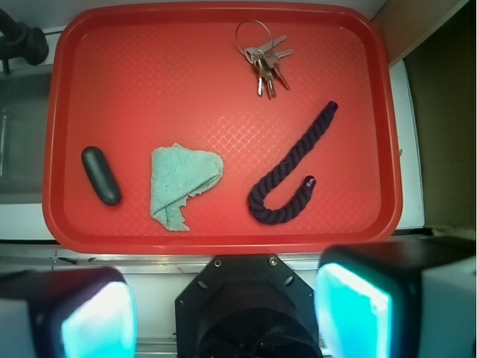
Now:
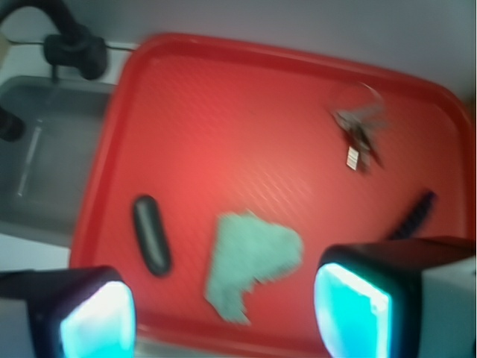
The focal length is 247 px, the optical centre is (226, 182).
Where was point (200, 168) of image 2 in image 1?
[132, 118]
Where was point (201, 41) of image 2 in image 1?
[118, 11]
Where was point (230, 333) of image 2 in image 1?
[174, 239]
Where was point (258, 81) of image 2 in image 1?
[171, 35]
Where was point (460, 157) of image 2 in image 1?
[366, 69]
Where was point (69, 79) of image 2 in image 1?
[19, 68]
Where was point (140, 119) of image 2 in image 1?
[79, 87]
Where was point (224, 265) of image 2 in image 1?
[162, 190]
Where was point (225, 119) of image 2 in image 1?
[147, 73]
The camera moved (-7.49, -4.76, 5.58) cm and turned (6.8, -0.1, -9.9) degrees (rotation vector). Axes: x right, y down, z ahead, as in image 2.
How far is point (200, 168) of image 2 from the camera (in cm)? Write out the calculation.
Match in image 1: (132, 118)
Lens distortion: small
Corrected for the turn = (132, 118) rotated by (-6.8, 0.1, 9.9) degrees = (145, 134)
Disparity in x = 145 − 200 = -55 px
Pixels from centre = 145 − 226 = -81 px
Depth = (focal length × move right − pixels from centre × move ahead) / disparity = (247 × (-7.49) − (-81) × 5.58) / (-55) = (-1850.03 − (-451.98)) / (-55) = -1398.05 / (-55) = 25.4 cm
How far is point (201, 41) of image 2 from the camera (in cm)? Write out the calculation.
Match in image 1: (118, 11)
Lens distortion: too large to triangulate
Depth by eye ≈ 27.3 cm
